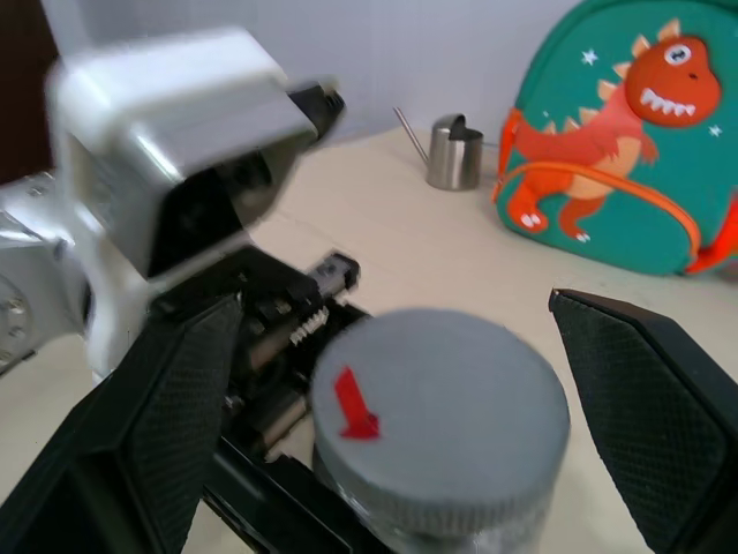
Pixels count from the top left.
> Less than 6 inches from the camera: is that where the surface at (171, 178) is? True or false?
True
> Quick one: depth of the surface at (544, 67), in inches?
Looking through the camera, the surface at (544, 67) is about 18.7 inches away.
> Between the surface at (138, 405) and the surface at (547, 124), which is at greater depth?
Comparing the surface at (547, 124) and the surface at (138, 405), the more distant object is the surface at (547, 124).
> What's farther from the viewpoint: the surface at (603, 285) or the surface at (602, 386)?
Comparing the surface at (603, 285) with the surface at (602, 386), the object at greater depth is the surface at (603, 285).
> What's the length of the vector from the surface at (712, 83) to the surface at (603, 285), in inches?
Measured point to point, the surface at (712, 83) and the surface at (603, 285) are 7.8 inches apart.
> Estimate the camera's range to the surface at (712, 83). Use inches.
From the look of it, the surface at (712, 83) is 15.5 inches from the camera.
